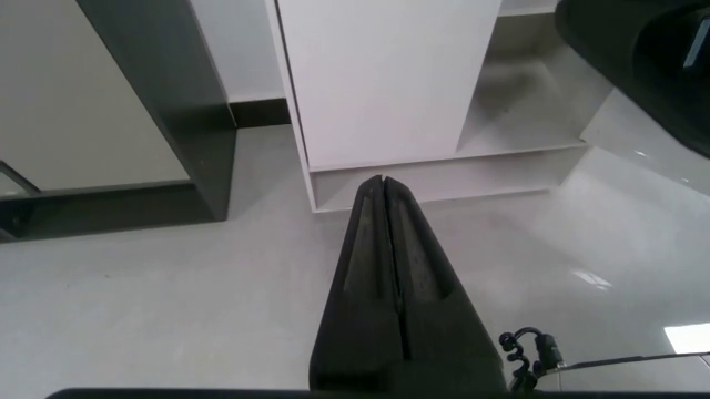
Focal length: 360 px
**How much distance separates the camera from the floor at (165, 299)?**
584 millimetres

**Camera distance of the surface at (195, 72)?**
588 millimetres

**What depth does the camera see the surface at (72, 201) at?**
658 millimetres

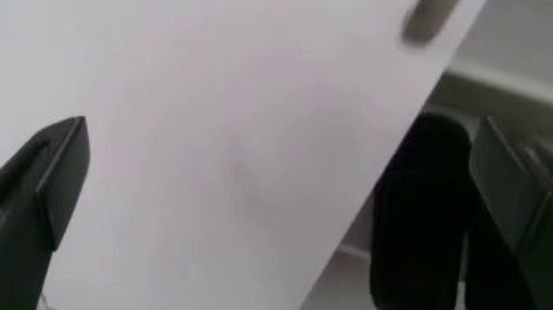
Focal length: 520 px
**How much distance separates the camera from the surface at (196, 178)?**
337 millimetres

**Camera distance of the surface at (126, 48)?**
265 millimetres

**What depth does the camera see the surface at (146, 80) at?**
279 millimetres

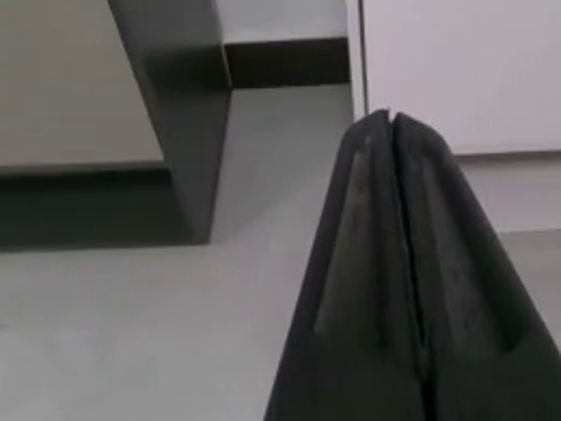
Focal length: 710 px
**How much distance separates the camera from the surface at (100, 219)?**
746 millimetres

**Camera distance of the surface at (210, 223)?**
746 millimetres

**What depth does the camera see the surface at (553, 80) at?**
535 millimetres

